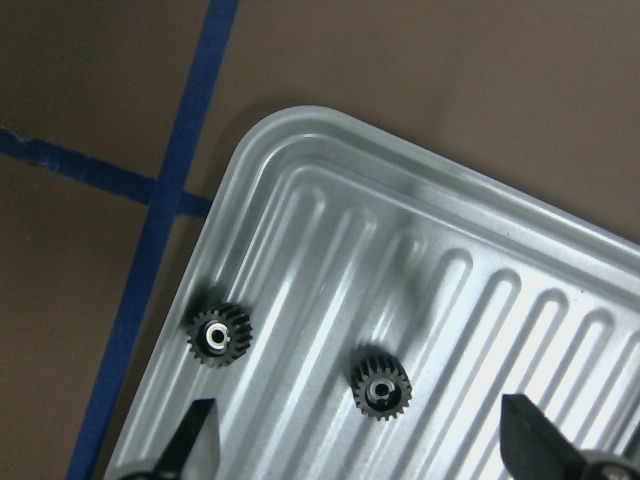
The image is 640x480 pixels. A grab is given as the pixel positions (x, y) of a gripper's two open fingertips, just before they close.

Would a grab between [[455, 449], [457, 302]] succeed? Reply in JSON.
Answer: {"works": false, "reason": "misses"}

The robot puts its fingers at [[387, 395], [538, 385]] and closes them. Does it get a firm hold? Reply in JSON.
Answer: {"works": false, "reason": "finger_hits_object"}

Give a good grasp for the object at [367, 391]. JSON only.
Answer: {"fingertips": [[324, 397], [434, 367]]}

